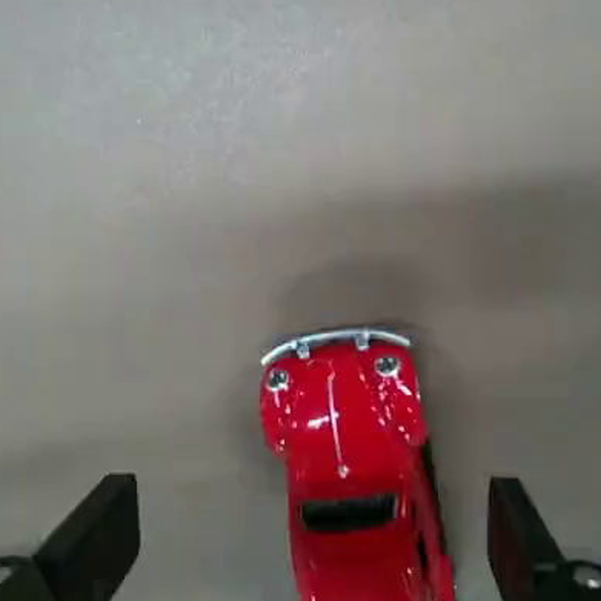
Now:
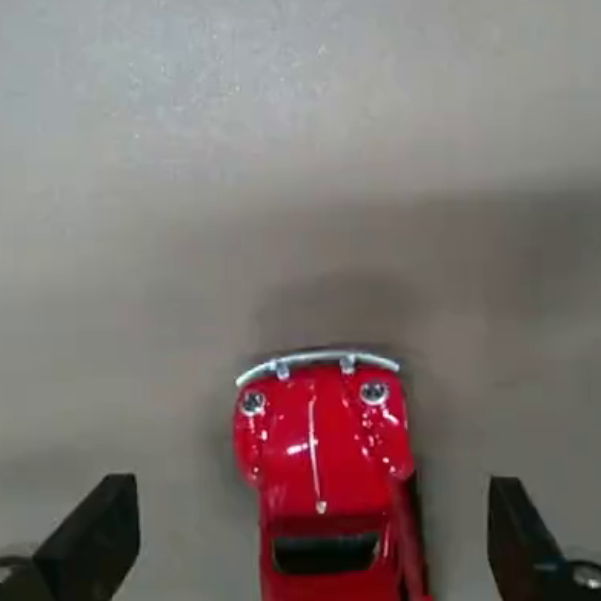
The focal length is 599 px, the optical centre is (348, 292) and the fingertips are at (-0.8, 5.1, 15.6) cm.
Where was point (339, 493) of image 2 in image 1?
[359, 461]
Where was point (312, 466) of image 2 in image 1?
[334, 436]
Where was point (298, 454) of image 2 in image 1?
[320, 426]
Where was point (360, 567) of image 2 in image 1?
[381, 526]
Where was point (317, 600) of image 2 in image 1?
[343, 556]
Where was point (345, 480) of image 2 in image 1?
[364, 448]
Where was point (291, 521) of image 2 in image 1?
[316, 486]
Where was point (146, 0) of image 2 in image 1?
[160, 9]
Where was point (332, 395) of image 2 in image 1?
[350, 370]
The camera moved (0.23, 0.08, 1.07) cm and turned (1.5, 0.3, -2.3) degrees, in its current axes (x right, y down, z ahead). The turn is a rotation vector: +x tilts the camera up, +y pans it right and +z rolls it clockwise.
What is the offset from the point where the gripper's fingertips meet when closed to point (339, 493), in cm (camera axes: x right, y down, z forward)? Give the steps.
Same point in image 1: (359, 461)
Lens distortion: small, but the parallax is too slight for a reliable depth
Depth by eye ≈ 14.4 cm
Right of the camera = (x − centre x) × depth / focal length = (339 − 348) × 14.4 / 599 = -0.2 cm
Down from the camera = (y − centre y) × depth / focal length = (493 − 292) × 14.4 / 599 = 4.8 cm
Offset = (right, down, depth) − fingertips = (-0.2, 4.8, 14.4) − (-0.8, 5.1, 15.6) = (0.6, -0.3, -1.2) cm
Between the fingers? yes
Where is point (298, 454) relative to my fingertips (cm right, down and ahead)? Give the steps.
Same point in image 1: (320, 426)
Lens distortion: small
Without the rotation = (320, 426) rotated by (-1.5, -0.3, 2.3) degrees = (311, 441)
Parallax in x = 311 − 298 = 13 px
Pixels from centre = 311 − 348 = -37 px
Depth = (focal length × move right − pixels from centre × move ahead) / parallax = (599 × 0.23 − (-37) × 1.07) / 13 = (137.77 − (-39.59)) / 13 = 177.36 / 13 = 13.6 cm
Right of the camera = (x − centre x) × depth / focal length = (298 − 348) × 13.6 / 599 = -1.1 cm
Down from the camera = (y − centre y) × depth / focal length = (454 − 292) × 13.6 / 599 = 3.7 cm
Offset = (right, down, depth) − fingertips = (-1.1, 3.7, 13.6) − (-0.8, 5.1, 15.6) = (-0.3, -1.4, -2.0) cm
Between the fingers? maybe
